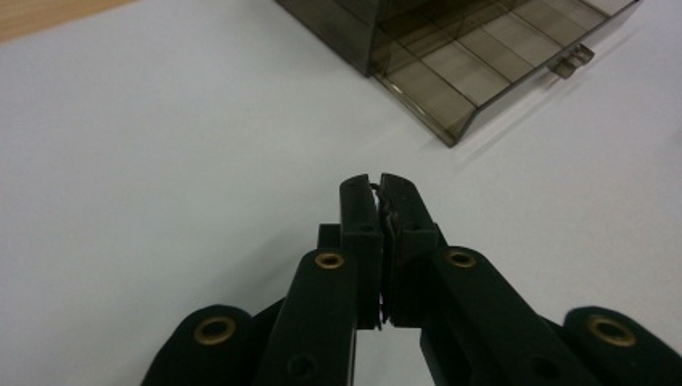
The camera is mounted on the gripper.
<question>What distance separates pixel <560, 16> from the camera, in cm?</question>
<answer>About 29 centimetres from the camera.</answer>
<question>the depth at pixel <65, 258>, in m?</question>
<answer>I'd estimate 0.15 metres.</answer>
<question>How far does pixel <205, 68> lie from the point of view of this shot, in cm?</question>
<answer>The depth is 22 centimetres.</answer>
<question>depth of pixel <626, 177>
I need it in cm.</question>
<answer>Its depth is about 20 centimetres.</answer>
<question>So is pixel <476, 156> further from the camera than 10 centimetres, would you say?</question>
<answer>Yep</answer>
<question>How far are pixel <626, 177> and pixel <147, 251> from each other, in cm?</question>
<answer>About 26 centimetres.</answer>
